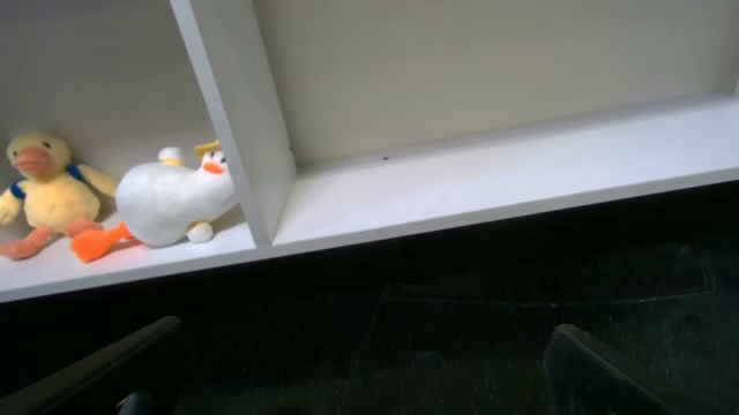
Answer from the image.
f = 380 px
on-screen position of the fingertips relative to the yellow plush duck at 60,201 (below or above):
below
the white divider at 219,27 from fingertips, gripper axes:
4.6 in left; 2.4 in up; 9.4 in forward
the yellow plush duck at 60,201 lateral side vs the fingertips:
left
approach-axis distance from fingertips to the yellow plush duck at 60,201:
10.5 in
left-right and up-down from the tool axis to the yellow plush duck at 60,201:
12.7 in left; 4.0 in down
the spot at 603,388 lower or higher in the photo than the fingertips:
lower
